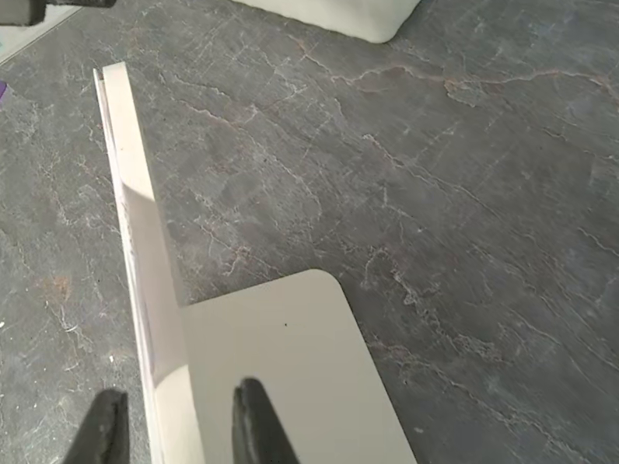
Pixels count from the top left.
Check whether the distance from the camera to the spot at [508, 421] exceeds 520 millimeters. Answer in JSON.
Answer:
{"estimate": false}
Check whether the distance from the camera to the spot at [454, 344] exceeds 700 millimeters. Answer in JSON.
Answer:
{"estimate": false}
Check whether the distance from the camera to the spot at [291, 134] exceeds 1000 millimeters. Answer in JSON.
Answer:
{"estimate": false}
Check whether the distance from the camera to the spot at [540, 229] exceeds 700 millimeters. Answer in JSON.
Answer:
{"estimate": false}
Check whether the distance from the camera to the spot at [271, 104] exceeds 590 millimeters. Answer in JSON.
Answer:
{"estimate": false}
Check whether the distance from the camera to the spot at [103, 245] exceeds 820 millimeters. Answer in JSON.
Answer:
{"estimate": false}
